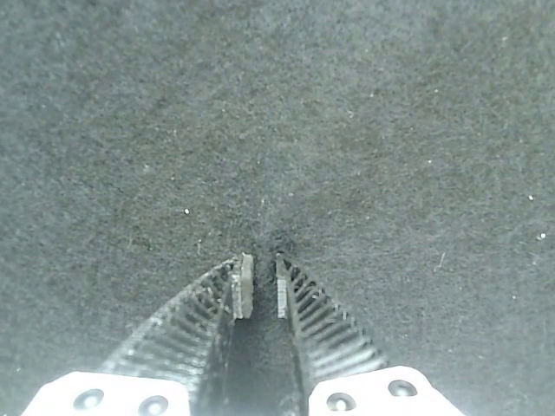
### Is the point at (440, 321) more distant from the camera than 6 cm? (yes/no)
Yes

### How far does the point at (306, 293) lie from the point of view of this shot?
About 11.0 cm.

### depth of the point at (318, 41)
Approximately 11.9 cm.

### How far from the camera would you say the point at (96, 200) is?
Roughly 12.3 cm.

### Depth of the point at (24, 250) from the viewer?
Roughly 12.5 cm.

### distance camera the point at (19, 341)
Estimated at 12.9 cm.

### For this image, determine the depth of the point at (60, 185).
About 12.2 cm from the camera.

